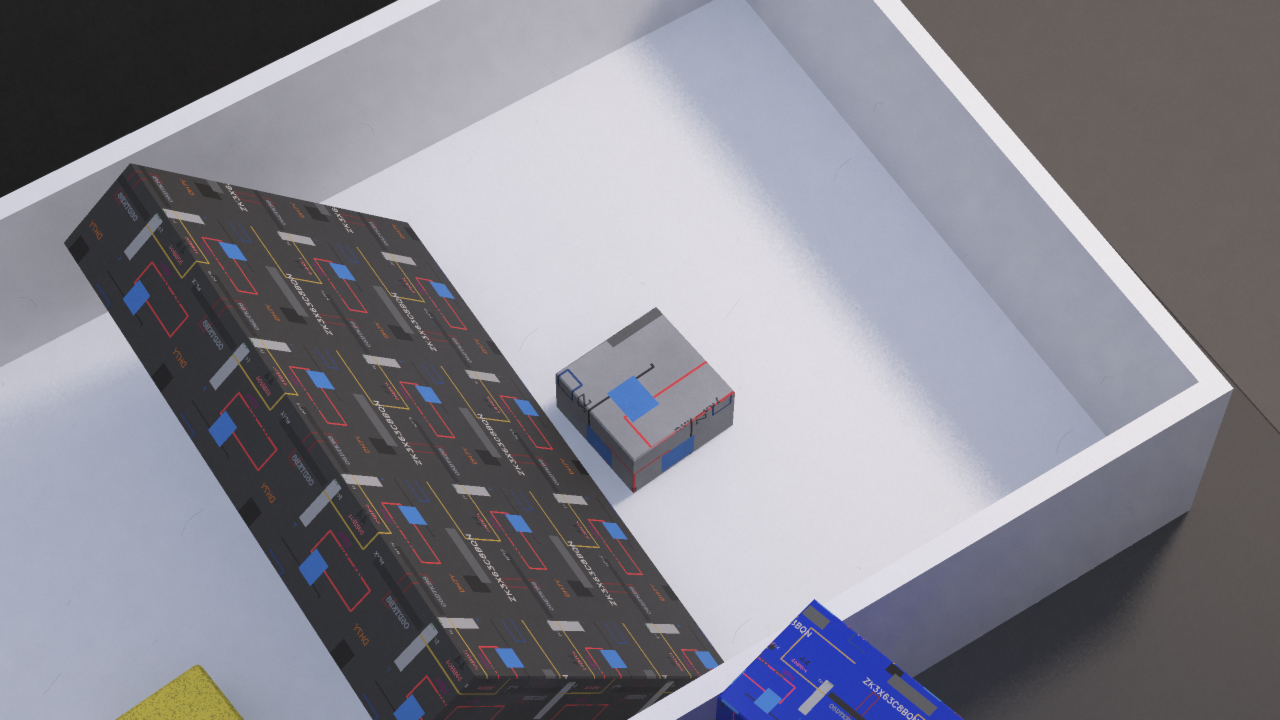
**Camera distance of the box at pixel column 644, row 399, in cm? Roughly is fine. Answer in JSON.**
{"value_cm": 146}

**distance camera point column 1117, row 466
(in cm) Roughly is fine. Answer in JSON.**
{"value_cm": 136}

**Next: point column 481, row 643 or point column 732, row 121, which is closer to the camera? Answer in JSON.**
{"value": "point column 481, row 643"}

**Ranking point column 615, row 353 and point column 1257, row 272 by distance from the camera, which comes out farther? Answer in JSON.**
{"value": "point column 1257, row 272"}

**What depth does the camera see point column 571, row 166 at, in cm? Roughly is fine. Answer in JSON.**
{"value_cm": 157}

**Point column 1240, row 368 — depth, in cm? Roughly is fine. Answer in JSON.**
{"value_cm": 252}

